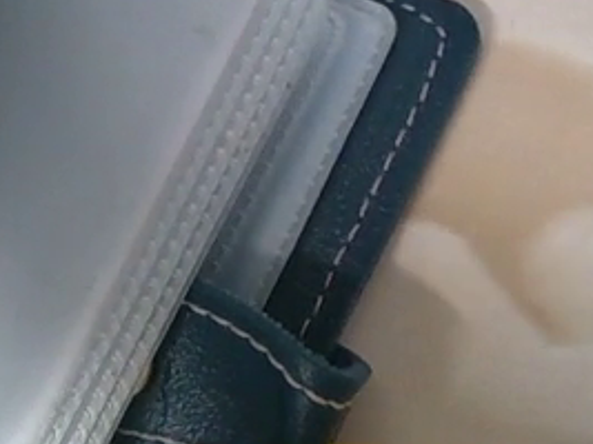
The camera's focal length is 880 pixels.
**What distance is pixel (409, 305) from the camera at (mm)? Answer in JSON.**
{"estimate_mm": 99}

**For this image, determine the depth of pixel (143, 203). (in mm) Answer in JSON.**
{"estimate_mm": 87}

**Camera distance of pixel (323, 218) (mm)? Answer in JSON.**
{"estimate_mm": 100}

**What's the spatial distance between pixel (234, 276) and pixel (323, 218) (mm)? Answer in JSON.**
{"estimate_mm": 12}

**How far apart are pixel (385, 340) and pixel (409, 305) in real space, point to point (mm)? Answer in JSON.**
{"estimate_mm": 5}

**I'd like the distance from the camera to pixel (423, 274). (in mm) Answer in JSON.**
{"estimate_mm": 100}

